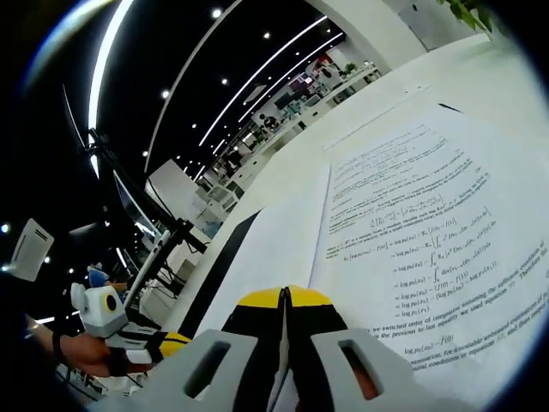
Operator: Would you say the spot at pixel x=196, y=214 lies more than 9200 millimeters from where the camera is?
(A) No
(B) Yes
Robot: A
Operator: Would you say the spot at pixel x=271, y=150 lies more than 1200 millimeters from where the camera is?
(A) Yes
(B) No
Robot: A
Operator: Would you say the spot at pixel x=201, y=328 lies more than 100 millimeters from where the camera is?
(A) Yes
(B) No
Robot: A
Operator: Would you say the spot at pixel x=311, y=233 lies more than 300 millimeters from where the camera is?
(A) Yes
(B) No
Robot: B
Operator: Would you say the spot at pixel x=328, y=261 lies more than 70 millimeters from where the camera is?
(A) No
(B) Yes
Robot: B
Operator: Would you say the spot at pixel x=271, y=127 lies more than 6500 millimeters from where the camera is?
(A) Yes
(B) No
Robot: B
